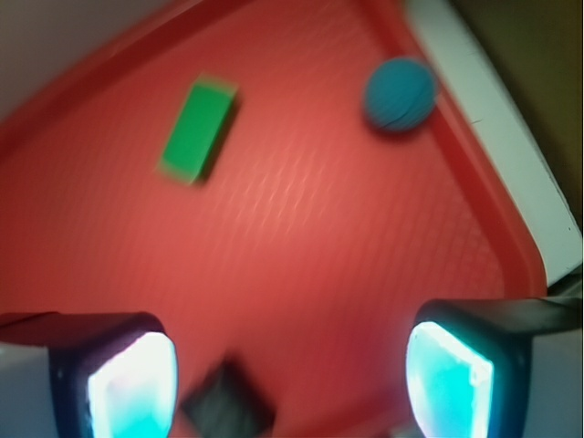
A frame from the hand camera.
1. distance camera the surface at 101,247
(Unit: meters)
0.211 m
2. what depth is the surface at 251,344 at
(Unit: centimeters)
19.7 cm
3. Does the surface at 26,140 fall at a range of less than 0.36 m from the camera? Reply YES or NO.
YES
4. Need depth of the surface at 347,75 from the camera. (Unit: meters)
0.199 m
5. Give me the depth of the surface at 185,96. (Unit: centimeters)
21.0 cm
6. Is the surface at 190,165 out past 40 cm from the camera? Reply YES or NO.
NO
